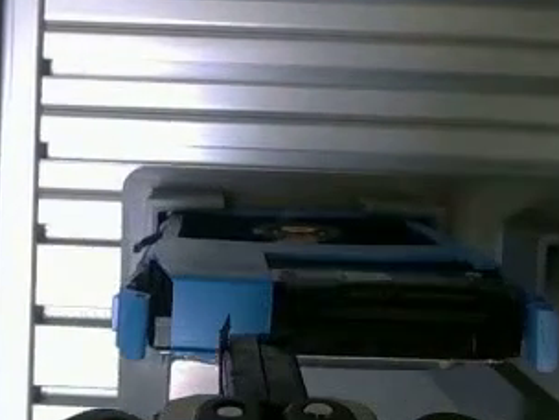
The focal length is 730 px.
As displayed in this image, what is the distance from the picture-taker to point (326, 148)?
1.139 ft

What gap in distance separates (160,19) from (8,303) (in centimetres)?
15.4

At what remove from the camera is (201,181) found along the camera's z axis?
1.118 ft

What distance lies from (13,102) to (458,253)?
213 millimetres

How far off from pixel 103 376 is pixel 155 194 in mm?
93

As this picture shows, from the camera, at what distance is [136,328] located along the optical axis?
18.7 cm

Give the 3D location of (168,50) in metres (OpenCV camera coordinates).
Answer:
(-0.053, -0.075, 0.337)

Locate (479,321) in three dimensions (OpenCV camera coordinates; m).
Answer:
(0.052, 0.029, 0.203)

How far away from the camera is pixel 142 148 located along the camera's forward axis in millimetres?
341

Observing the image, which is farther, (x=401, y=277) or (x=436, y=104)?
(x=436, y=104)

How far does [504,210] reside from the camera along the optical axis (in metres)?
0.355

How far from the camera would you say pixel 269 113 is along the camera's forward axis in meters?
0.344

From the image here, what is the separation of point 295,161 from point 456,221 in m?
0.080

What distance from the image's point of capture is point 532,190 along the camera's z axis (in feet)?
1.167

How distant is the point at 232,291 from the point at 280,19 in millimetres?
184

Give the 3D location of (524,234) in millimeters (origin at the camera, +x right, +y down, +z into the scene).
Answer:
(106, 10, 333)

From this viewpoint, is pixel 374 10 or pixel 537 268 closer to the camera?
pixel 537 268

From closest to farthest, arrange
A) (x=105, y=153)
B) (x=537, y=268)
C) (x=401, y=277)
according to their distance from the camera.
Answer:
(x=401, y=277), (x=537, y=268), (x=105, y=153)

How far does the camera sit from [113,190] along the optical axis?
0.342m

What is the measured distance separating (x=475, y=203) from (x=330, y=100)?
8.3 centimetres

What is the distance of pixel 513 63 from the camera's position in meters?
0.350

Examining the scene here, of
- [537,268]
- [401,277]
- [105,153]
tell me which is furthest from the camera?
[105,153]
